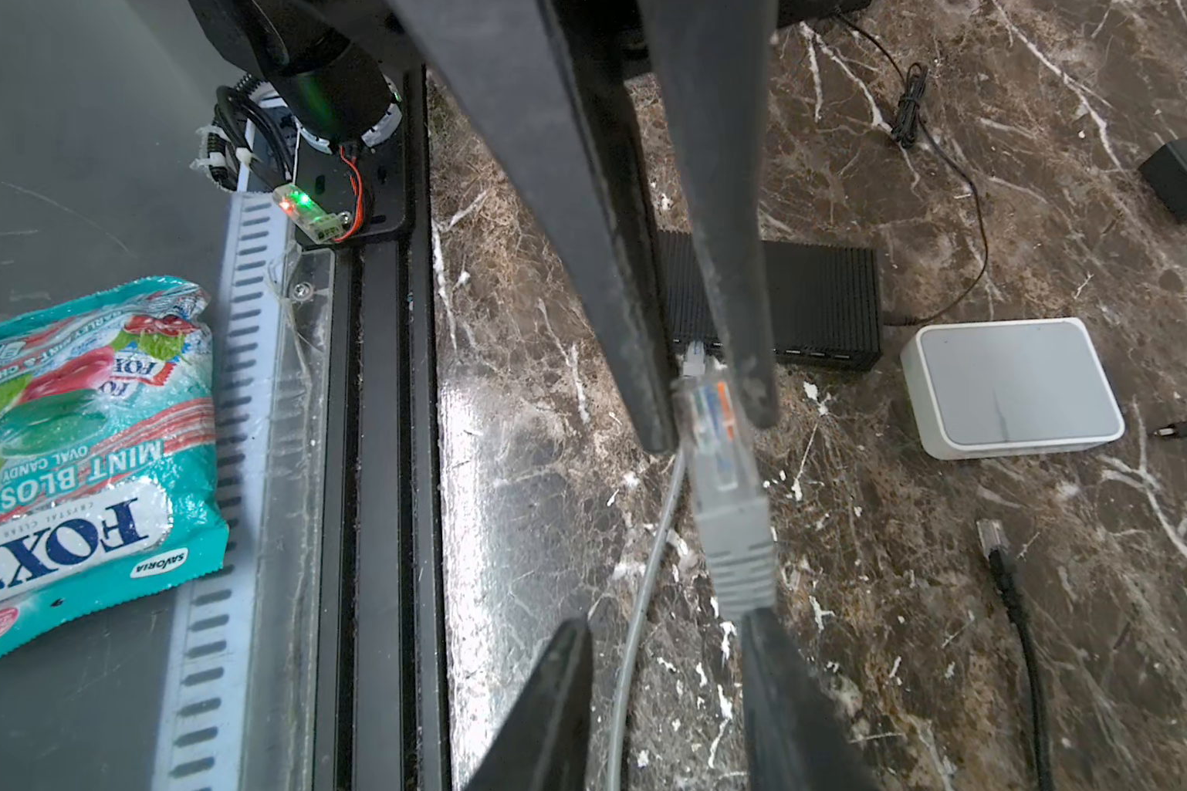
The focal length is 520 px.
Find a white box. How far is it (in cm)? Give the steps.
Pixel: (1010, 390)
Opposite edges: (909, 394), (1107, 380)
Size in the image = √((1107 - 909)² + (394 - 380)²) = 198 px
Real size ≈ 11.0 cm
Depth = focal length · real size / size in the image = 520 · 11.0 / 198 = 28.9 cm
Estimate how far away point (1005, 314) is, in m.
0.333
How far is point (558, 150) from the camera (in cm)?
6.9
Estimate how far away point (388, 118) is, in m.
0.361
